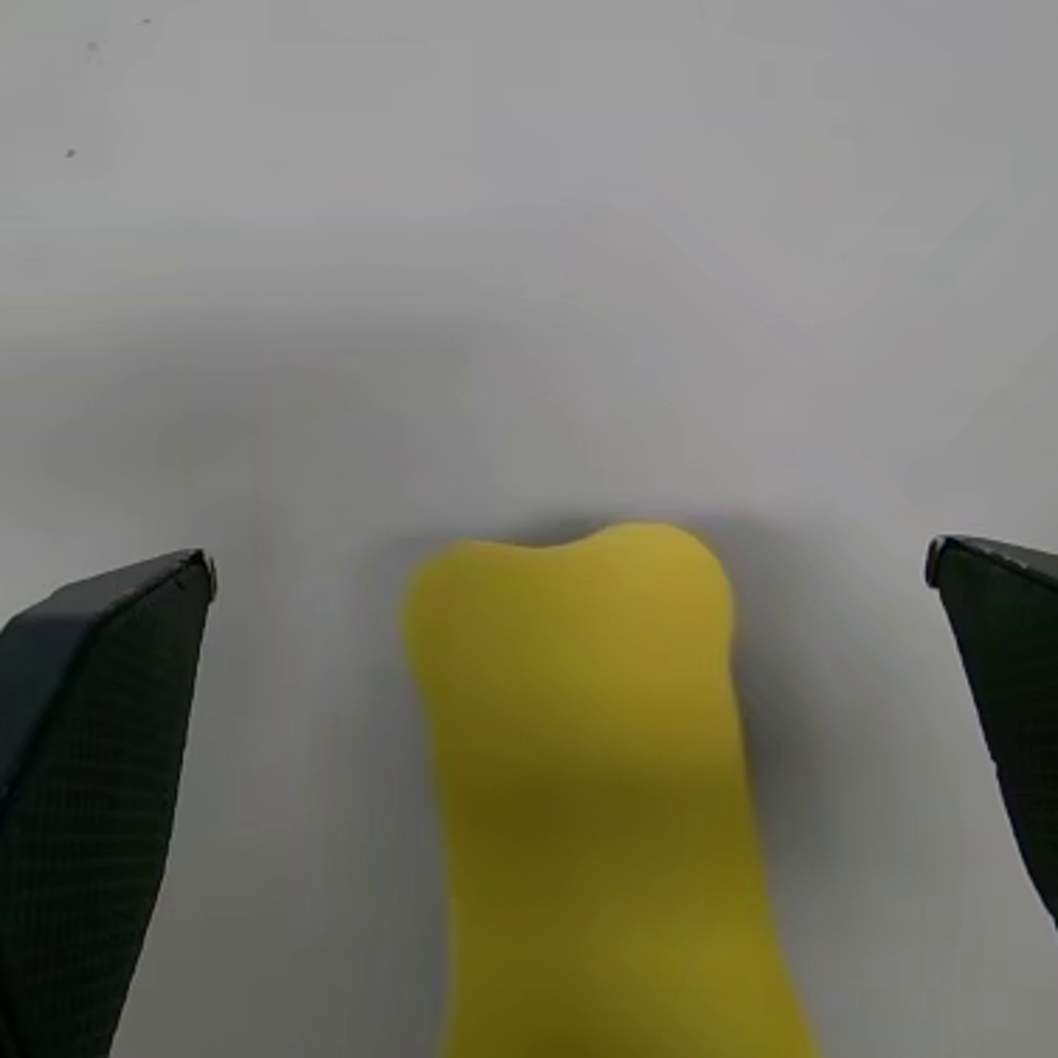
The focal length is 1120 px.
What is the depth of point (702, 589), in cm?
11.3
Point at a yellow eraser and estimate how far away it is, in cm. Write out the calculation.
Pixel: (614, 831)
Edge pixels: (444, 861), (762, 839)
Size in pixels = √((762 - 444)² + (861 - 839)²) = 319 px
Real size ≈ 3.1 cm
Depth = focal length × real size / size in pixels = 1120 × 3.1 / 319 = 10.9 cm
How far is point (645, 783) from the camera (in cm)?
10.5
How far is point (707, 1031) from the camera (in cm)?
9.7
